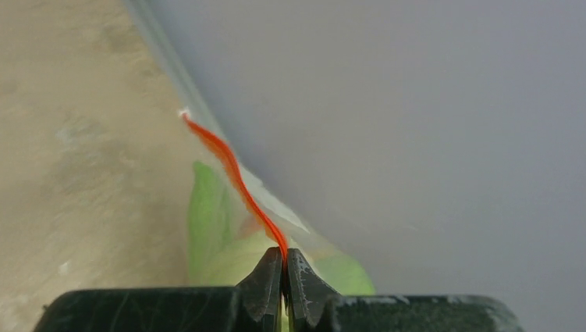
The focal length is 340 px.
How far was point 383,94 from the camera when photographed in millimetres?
369

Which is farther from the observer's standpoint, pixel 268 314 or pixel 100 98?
pixel 100 98

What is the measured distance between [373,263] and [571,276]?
8.39 inches

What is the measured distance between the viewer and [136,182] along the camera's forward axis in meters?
0.391

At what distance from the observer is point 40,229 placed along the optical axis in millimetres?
317

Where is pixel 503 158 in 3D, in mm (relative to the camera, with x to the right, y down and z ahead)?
(200, -7, 321)

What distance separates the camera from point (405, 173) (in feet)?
1.272

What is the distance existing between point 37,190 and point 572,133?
491mm

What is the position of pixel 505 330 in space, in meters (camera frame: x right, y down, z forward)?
(0.020, 0.015, 0.031)

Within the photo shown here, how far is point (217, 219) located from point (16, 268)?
0.659ft

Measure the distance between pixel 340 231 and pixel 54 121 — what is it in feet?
1.222

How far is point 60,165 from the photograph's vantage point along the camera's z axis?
1.143 ft

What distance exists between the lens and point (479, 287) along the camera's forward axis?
1.254 feet

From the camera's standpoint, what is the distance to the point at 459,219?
36.9 centimetres

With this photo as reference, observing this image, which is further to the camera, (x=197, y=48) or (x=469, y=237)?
(x=197, y=48)

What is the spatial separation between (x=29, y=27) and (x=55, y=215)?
22.1 centimetres

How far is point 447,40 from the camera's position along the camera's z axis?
1.030 ft

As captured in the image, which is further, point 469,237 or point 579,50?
point 469,237

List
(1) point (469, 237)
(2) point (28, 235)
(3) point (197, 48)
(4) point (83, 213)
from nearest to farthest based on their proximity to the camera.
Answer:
(2) point (28, 235)
(4) point (83, 213)
(1) point (469, 237)
(3) point (197, 48)

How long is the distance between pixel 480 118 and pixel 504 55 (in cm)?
5.8

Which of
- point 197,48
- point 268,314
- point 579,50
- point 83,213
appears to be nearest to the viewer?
point 268,314

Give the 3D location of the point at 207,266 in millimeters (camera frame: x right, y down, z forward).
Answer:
(-98, 115, 384)

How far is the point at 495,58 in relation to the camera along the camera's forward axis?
29.6 cm
